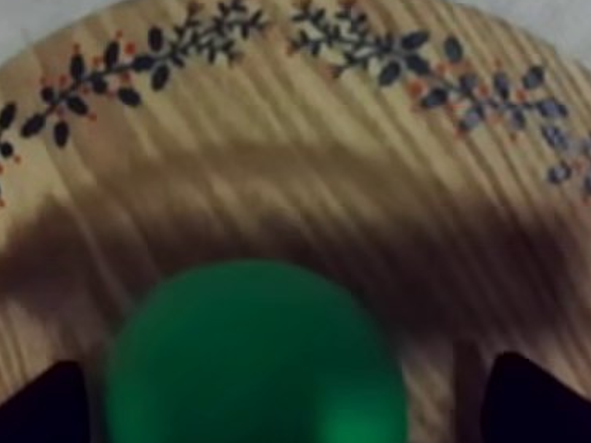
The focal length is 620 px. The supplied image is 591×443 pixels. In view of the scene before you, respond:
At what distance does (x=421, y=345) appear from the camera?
0.166 m

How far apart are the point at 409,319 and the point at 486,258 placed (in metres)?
0.027

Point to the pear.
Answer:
(251, 388)

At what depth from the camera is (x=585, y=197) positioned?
15.7cm

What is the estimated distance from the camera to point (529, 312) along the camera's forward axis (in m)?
0.160

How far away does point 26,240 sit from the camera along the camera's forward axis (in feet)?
0.582

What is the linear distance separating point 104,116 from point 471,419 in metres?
0.139

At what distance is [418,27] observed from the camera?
167 mm

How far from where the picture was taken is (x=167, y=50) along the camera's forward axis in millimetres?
175

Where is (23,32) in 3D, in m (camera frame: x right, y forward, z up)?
(-0.096, 0.194, 0.066)

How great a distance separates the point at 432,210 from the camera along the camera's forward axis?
0.165 metres

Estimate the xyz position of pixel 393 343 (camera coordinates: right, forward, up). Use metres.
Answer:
(0.027, 0.167, -0.034)

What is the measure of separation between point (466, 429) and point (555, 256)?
54 mm

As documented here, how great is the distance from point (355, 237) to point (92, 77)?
9.2 cm

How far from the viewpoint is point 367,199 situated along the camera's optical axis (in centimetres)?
16.8
